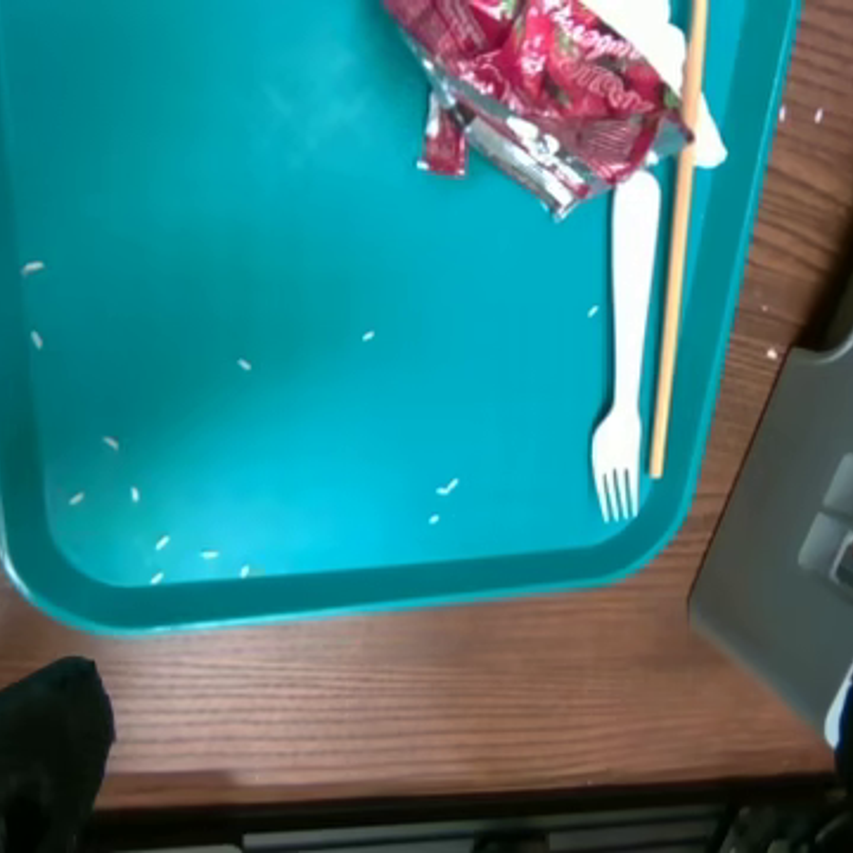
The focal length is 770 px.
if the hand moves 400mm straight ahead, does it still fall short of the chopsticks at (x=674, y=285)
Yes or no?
No
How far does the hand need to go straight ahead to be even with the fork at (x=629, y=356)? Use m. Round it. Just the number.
0.25
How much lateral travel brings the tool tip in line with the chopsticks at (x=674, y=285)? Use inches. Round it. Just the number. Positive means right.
3
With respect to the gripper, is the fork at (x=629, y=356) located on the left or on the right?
right
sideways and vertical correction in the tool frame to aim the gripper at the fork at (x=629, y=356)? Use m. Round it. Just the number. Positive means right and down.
(0.07, 0.05)
